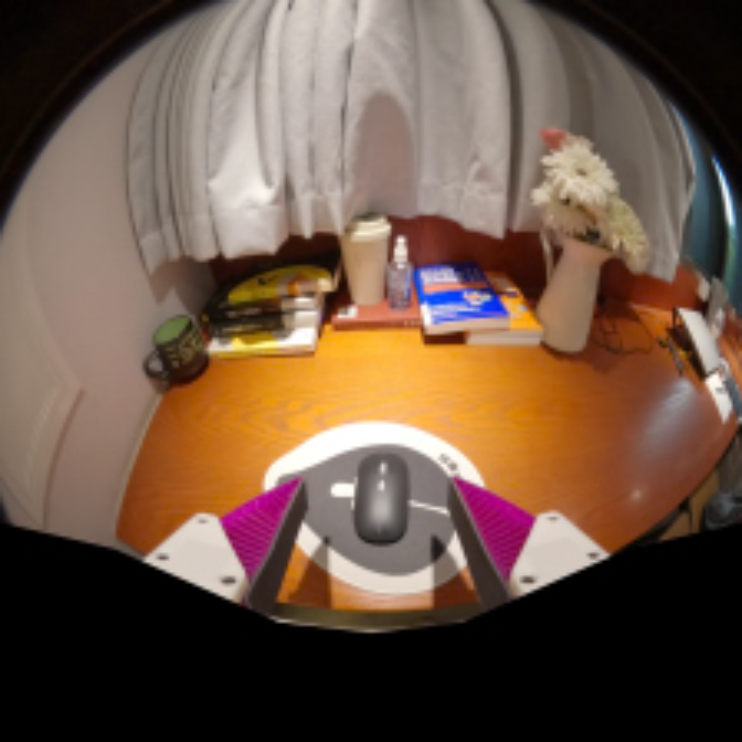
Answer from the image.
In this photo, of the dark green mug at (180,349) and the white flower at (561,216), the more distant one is the dark green mug.
